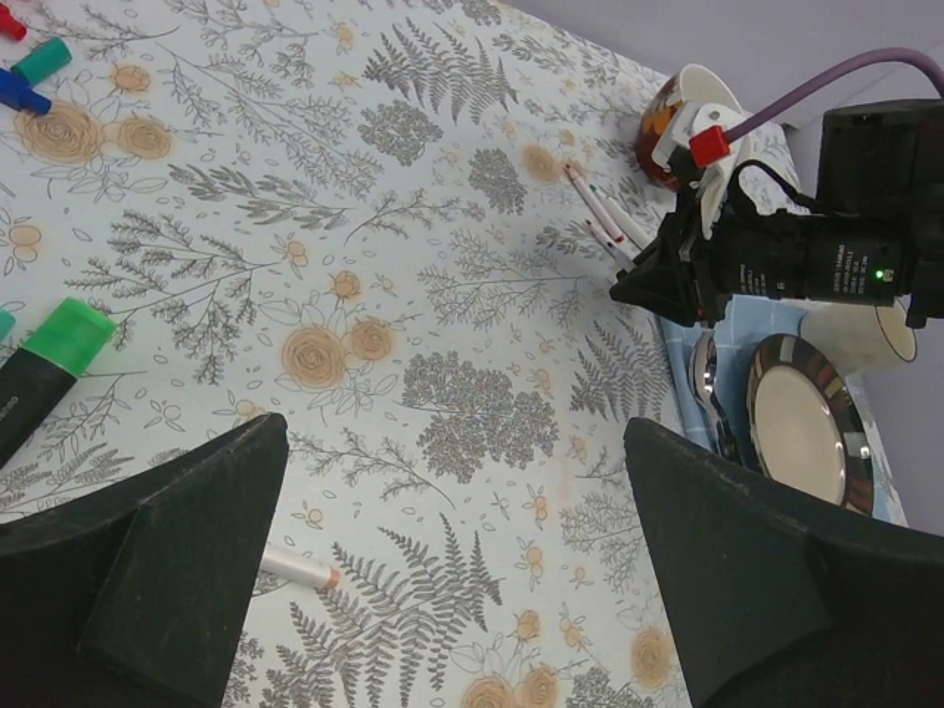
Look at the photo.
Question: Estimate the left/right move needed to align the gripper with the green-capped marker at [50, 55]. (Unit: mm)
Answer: 221mm to the left.

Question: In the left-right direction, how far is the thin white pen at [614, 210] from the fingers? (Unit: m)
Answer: 0.143m to the right.

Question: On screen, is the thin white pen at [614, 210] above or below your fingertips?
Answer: Above.

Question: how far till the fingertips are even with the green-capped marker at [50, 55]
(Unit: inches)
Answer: About 9.4in.

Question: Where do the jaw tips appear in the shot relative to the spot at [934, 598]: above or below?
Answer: Above.

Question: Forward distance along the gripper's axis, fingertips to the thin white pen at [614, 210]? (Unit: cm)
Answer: About 37.3cm.

